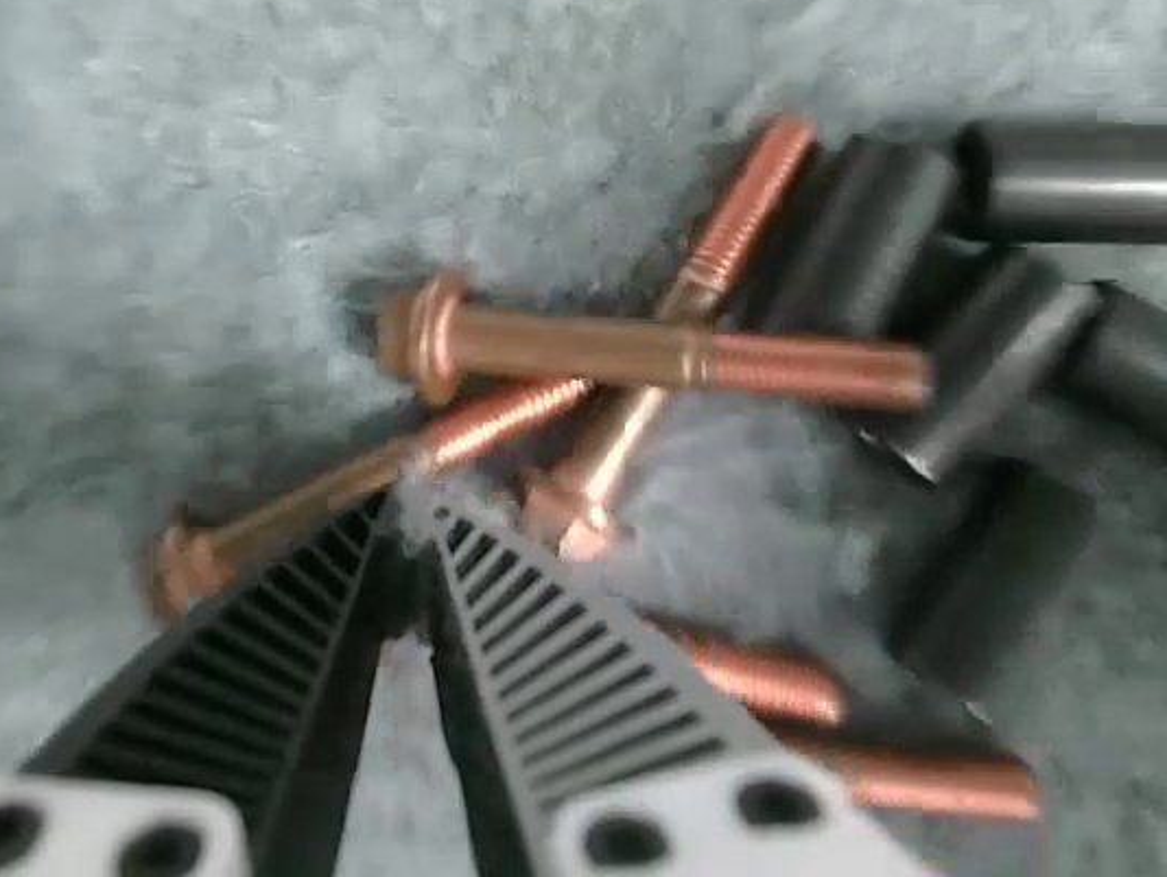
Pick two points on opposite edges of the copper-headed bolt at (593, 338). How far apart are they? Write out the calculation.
Physical size ~ 7.7 cm
Edges: (379, 335), (894, 343)
Size in the image = sqrt((894 - 379)**2 + (343 - 335)**2) = 515 px
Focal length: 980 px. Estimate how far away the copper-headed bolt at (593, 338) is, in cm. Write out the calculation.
Depth = focal length * physical size / size in the image = 980 * 7.7 / 515 = 14.7 cm
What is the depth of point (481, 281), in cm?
16.3
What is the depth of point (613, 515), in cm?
15.6
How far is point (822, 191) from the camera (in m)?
0.15
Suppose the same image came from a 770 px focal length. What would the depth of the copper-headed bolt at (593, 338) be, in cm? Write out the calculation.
Depth = focal length * physical size / size in the image = 770 * 7.7 / 515 = 11.5 cm
